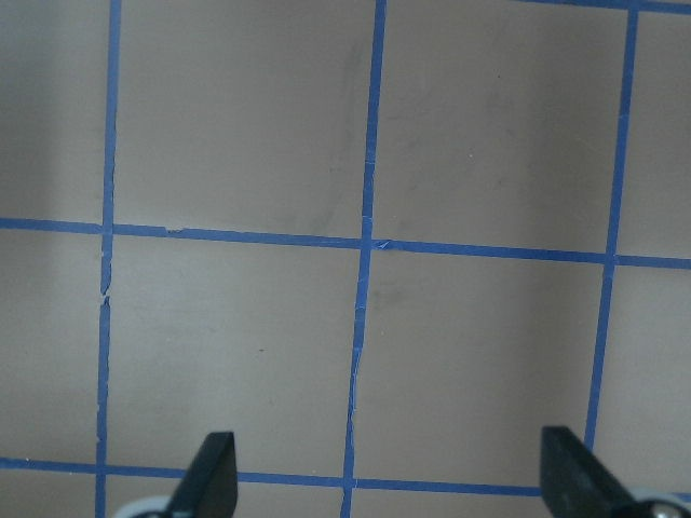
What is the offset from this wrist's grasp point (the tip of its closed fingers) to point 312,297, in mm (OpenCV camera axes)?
(-45, -23, 315)

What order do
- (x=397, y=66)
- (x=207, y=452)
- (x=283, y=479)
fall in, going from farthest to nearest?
(x=283, y=479)
(x=397, y=66)
(x=207, y=452)

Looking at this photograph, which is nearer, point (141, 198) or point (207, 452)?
point (207, 452)

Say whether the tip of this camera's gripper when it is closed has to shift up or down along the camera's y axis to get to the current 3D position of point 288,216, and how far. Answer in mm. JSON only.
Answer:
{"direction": "up", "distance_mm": 99}

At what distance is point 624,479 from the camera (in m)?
0.494

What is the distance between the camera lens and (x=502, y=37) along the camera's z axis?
18.06 inches

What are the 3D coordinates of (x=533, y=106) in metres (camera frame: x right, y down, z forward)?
(0.173, -0.144, 0.464)

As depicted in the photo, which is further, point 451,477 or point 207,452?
point 451,477

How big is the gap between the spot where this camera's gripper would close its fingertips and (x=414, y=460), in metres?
0.361

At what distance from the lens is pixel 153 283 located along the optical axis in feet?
1.549

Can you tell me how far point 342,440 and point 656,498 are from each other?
31.8cm

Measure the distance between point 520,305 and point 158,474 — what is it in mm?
387

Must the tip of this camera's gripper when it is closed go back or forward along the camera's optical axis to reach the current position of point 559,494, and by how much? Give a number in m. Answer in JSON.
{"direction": "back", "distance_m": 0.029}

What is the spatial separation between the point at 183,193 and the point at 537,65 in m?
0.348

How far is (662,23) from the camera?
45.9 cm

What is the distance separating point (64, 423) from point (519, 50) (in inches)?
21.90

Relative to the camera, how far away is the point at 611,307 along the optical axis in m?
0.481

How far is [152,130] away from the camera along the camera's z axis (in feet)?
1.513

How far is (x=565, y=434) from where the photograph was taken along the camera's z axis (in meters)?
0.138

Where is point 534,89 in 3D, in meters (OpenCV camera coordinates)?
(0.174, -0.159, 0.463)

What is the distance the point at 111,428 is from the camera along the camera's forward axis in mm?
483

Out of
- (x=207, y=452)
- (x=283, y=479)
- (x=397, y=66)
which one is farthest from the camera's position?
(x=283, y=479)

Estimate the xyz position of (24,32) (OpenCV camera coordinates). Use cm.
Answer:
(-29.3, -20.8, 45.2)

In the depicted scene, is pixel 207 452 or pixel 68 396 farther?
pixel 68 396

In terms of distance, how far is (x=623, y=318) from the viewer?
0.482 metres

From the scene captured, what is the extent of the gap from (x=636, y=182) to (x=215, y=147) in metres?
0.396
